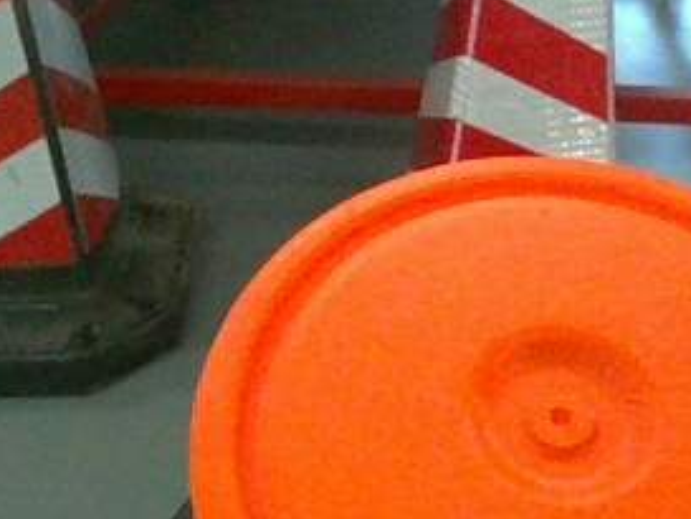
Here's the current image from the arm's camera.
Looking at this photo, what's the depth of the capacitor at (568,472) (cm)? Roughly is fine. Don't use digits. Six centimetres
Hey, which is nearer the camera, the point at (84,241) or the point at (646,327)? The point at (646,327)
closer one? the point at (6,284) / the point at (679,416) The point at (679,416)
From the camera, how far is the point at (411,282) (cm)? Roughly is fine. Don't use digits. Seven centimetres
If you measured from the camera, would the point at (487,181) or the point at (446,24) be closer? The point at (487,181)
